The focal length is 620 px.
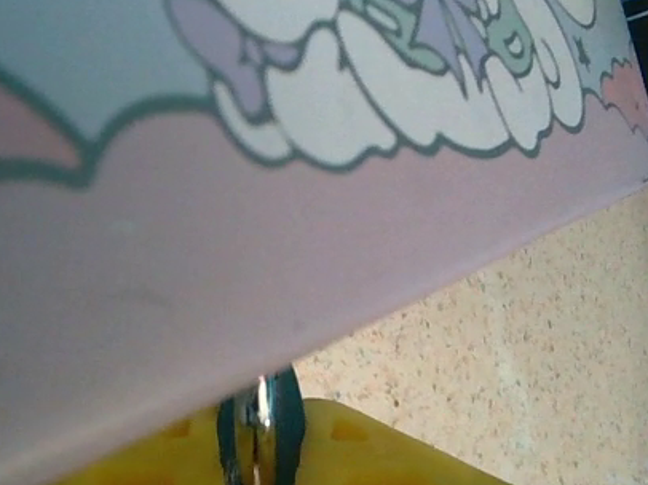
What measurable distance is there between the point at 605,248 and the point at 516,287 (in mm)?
137

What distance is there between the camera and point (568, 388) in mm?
286

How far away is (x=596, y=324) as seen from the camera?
332 mm

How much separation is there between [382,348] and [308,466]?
108 millimetres

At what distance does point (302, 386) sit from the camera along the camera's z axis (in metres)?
0.149

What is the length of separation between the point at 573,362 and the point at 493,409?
3.49 inches

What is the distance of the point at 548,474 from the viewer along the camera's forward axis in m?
0.253

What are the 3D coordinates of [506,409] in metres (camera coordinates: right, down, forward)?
(0.065, 0.060, 0.235)

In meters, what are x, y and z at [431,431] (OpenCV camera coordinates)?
(0.031, 0.056, 0.192)

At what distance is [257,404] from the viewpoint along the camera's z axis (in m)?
0.073

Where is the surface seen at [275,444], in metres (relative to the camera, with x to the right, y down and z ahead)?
(-0.006, 0.024, 0.074)

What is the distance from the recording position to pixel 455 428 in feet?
0.668

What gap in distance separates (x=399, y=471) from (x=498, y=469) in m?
0.165

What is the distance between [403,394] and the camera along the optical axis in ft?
0.602

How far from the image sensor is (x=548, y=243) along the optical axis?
0.298 m

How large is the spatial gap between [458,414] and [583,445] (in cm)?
11.2

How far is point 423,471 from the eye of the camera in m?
0.073

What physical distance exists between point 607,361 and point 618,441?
0.038 meters
